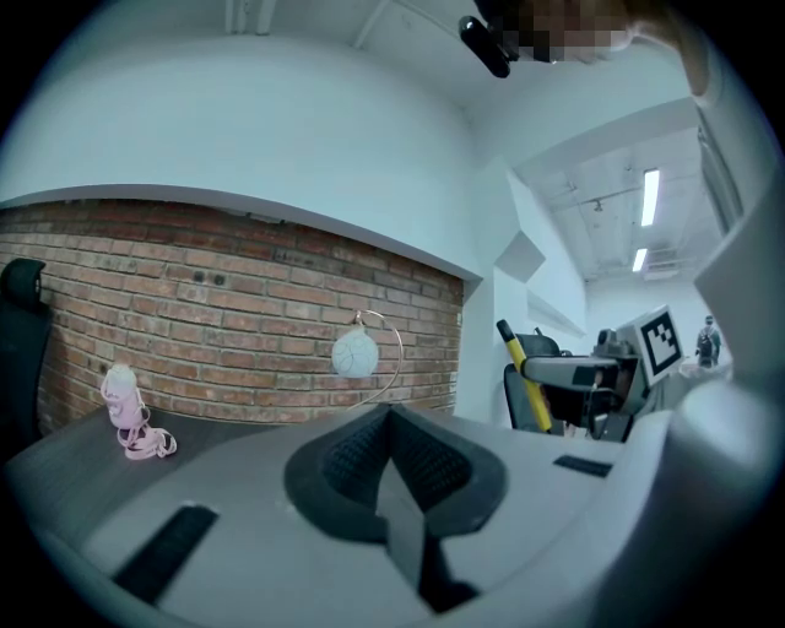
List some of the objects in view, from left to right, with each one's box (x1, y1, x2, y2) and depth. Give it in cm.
round white lamp: [332, 310, 404, 410], 46.4 cm
black office chair: [503, 334, 564, 435], 64.1 cm

